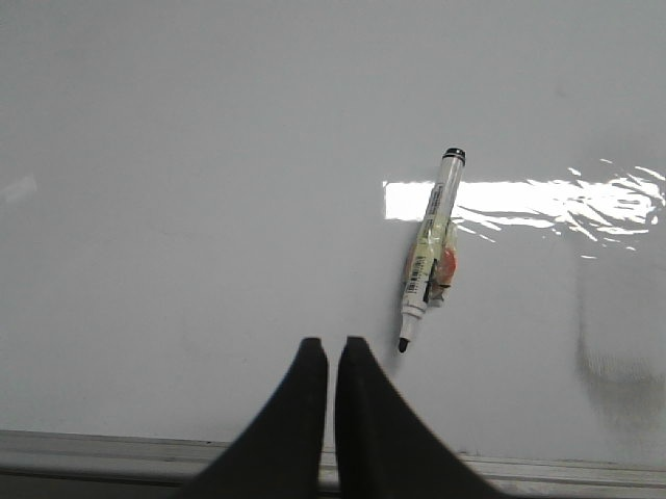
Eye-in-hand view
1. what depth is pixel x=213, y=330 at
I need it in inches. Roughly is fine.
12 inches
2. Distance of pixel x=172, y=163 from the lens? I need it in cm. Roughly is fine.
36 centimetres
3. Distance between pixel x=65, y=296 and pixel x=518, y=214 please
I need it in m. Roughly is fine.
0.30 metres
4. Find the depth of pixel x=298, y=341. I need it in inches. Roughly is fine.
12 inches
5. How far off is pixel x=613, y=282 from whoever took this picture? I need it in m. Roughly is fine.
0.33 metres
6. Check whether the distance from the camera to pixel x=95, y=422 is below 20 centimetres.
No
